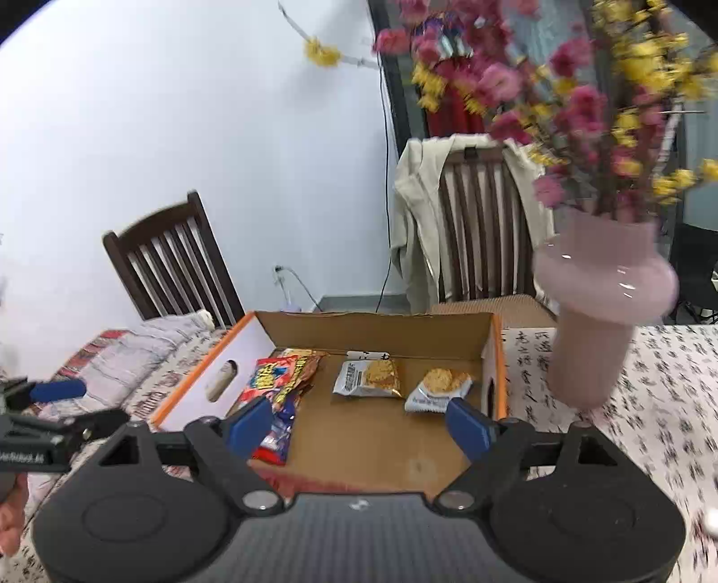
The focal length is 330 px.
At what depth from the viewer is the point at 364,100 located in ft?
4.379

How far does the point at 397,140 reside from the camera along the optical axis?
140.9 cm

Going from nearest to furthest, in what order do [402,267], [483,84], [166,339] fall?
[483,84] → [166,339] → [402,267]

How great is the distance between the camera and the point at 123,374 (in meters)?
0.462

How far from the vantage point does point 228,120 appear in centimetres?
110.8

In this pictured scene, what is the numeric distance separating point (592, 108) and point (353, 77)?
1563mm

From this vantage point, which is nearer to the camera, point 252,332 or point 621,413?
point 621,413

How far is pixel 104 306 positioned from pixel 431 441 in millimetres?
861

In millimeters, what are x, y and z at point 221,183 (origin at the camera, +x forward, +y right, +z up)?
(1123, -532, 540)

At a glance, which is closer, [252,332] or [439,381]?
[439,381]

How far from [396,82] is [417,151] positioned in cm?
75.6

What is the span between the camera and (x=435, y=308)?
1.030 meters

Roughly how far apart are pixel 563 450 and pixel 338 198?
65.74 inches

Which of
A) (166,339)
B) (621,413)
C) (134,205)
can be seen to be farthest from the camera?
(134,205)

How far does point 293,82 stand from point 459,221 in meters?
1.113

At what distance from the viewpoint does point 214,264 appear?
1056mm

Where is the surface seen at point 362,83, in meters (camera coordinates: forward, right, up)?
(1.291, 0.009, 1.146)

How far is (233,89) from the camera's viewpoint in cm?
109.3

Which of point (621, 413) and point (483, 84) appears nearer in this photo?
point (483, 84)

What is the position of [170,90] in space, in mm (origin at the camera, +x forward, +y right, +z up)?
(793, -652, 799)

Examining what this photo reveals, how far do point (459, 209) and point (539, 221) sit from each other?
0.267 m

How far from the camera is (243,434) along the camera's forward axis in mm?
107

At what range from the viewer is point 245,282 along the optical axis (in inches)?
51.26
